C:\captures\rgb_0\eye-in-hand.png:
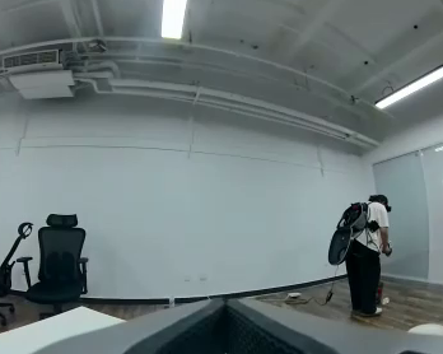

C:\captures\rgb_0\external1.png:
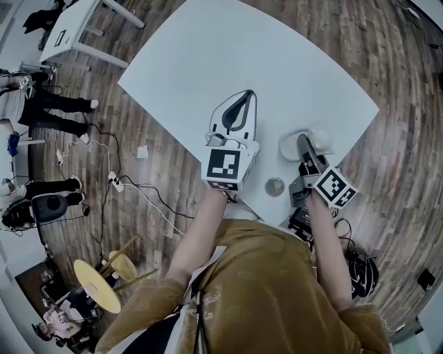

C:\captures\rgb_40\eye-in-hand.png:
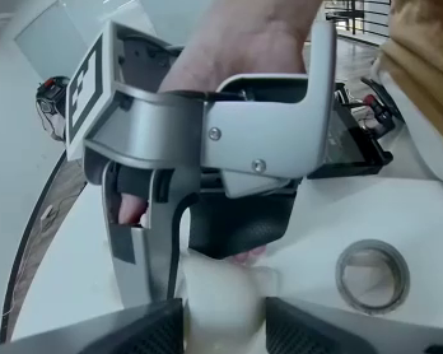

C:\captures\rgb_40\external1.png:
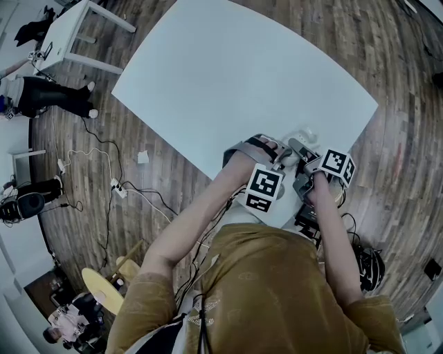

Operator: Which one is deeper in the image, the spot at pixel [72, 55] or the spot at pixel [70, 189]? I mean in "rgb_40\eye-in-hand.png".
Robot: spot at pixel [72, 55]
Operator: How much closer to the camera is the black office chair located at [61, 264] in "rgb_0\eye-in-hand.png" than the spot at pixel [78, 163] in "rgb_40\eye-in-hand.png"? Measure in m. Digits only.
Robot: 1.1
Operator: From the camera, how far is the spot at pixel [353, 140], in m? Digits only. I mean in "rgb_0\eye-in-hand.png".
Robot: 3.3
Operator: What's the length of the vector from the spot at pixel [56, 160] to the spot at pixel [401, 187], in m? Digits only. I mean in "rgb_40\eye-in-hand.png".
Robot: 4.2
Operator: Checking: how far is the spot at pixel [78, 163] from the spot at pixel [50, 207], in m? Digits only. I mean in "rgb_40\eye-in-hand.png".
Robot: 0.8
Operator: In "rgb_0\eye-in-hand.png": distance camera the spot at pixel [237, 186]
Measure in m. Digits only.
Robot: 2.8
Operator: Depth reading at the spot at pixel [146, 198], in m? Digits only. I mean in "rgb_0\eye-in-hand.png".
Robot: 2.4
